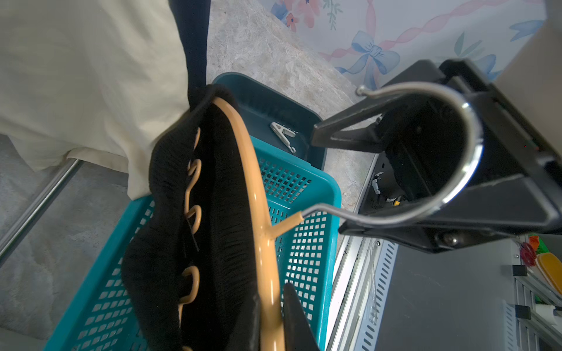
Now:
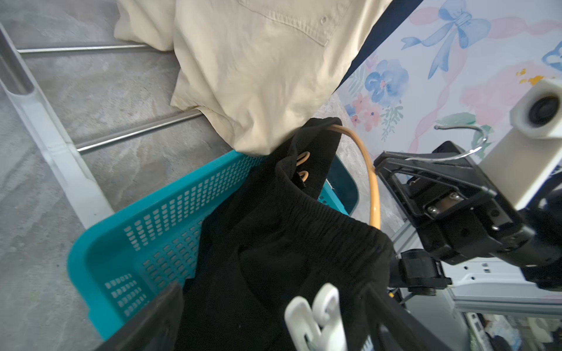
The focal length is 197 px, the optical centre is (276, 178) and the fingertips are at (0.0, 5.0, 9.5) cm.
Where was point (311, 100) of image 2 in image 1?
[158, 91]
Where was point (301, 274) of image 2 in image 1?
out of view
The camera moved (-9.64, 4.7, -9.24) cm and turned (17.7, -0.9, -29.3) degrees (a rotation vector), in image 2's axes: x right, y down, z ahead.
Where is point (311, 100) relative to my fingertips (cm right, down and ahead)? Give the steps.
Same point in image 1: (158, 91)
Lens distortion: small
Corrected for the turn = (158, 91) rotated by (-17.7, 0.9, 29.3) degrees = (212, 116)
Shift in x = 212 − 311 = -99 px
Pixels from centre = 212 − 276 = -64 px
Depth = (focal length × move right − pixels from centre × move ahead) / shift = (197 × (-9.64) − (-64) × (-9.24)) / (-99) = (-1899.08 − 591.36) / (-99) = -2490.44 / (-99) = 25.2 cm
Right of the camera ≈ 4.4 cm
Down from the camera ≈ -9.4 cm
From the fingertips = (right, down, depth) − fingertips = (4.4, -9.4, 25.2) − (0.0, 5.0, 9.5) = (4.4, -14.4, 15.7) cm
Is that point where the fingertips would close? no
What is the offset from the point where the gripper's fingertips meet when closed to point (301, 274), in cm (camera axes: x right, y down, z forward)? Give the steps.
Same point in image 1: out of view, so can't triangulate
Depth by eye ≈ 14.4 cm
Right of the camera ≈ 1.8 cm
Down from the camera ≈ 6.6 cm
From the fingertips = (right, down, depth) − fingertips = (1.8, 6.6, 14.4) − (0.0, 5.0, 9.5) = (1.8, 1.6, 4.9) cm
Is that point where the fingertips would close? no
